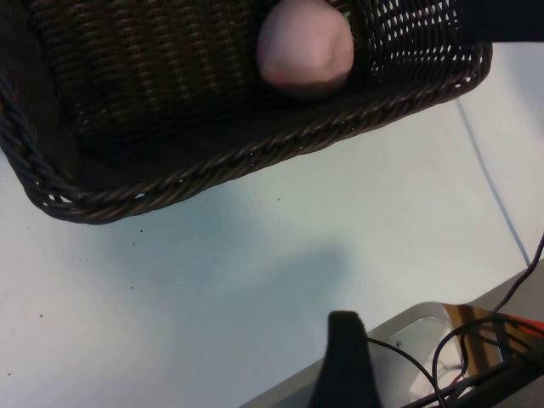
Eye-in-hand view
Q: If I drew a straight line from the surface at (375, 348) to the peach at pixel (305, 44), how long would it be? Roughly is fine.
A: 0.27 meters
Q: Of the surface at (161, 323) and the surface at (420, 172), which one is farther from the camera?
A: the surface at (420, 172)
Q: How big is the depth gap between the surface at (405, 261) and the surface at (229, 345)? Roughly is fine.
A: 0.06 meters
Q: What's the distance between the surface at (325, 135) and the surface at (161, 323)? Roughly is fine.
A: 0.18 meters
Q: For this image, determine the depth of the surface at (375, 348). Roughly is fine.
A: 0.40 meters
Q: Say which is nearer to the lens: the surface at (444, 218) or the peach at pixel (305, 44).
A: the peach at pixel (305, 44)
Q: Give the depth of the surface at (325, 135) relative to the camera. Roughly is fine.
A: 0.26 meters
